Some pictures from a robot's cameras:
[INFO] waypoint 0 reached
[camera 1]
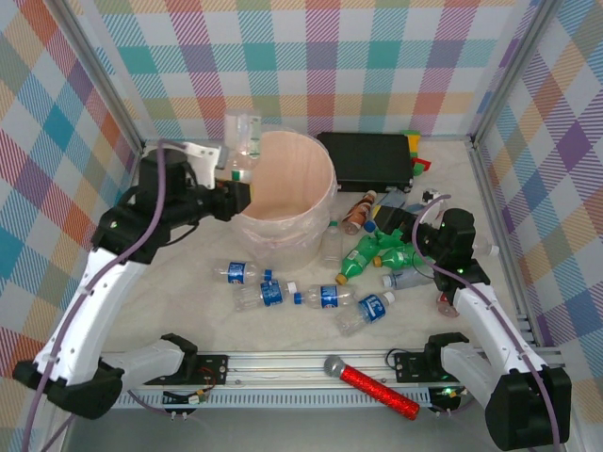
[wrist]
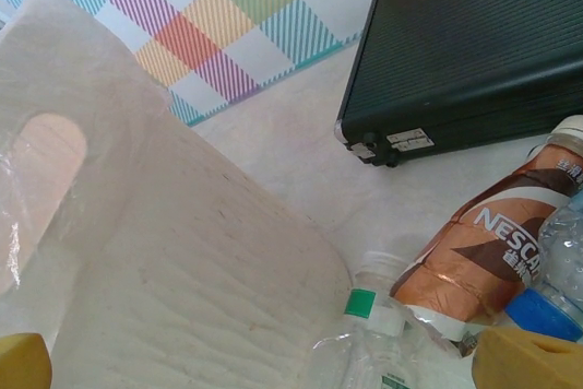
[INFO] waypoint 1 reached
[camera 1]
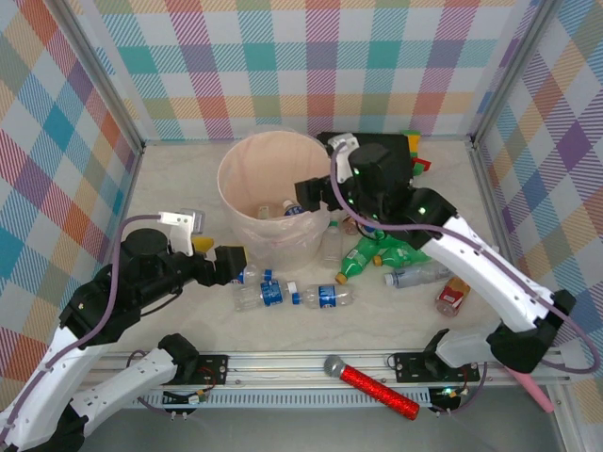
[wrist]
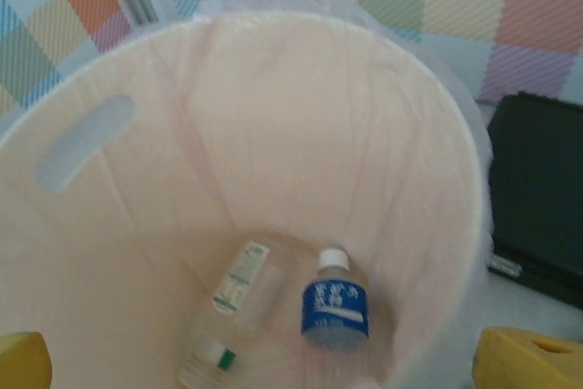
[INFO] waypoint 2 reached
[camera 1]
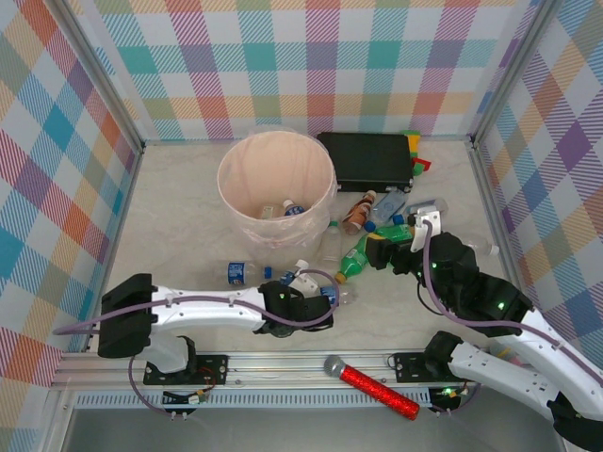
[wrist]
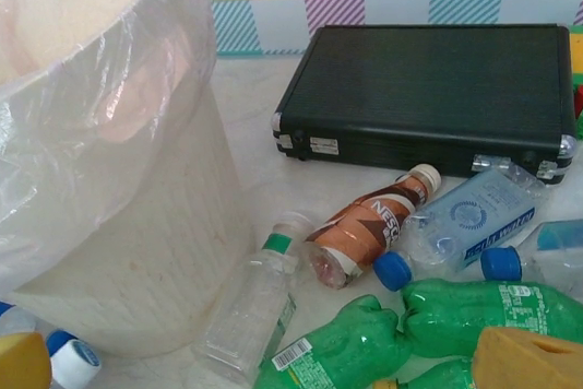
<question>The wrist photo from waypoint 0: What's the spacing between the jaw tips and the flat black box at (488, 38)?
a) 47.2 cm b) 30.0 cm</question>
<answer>b) 30.0 cm</answer>
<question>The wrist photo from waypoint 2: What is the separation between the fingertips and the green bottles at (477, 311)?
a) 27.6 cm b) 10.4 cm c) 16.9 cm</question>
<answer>a) 27.6 cm</answer>
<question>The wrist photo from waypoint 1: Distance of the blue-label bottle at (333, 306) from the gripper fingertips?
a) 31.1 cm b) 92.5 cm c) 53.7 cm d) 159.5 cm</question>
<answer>a) 31.1 cm</answer>
